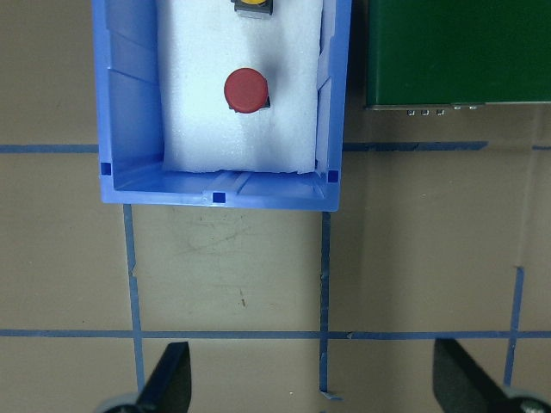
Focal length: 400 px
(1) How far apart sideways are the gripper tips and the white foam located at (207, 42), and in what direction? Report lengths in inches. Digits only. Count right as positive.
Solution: -3.4
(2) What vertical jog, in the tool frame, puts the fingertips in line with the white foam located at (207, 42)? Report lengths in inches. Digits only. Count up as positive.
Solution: 7.8
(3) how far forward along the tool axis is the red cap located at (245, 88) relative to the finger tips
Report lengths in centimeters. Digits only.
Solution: 20.0
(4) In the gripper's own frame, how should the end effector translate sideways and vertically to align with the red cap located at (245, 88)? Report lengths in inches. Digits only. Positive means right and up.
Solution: (-1.6, 5.5)
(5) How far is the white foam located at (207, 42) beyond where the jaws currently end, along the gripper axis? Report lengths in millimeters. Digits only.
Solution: 272
